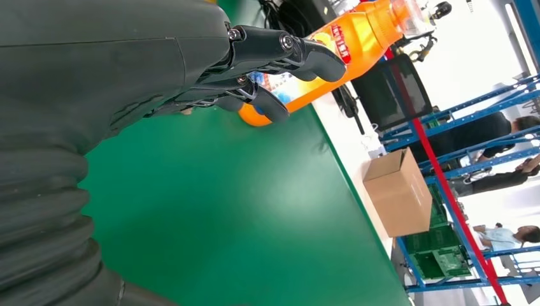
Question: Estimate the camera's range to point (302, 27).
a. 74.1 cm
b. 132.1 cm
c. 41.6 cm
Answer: a

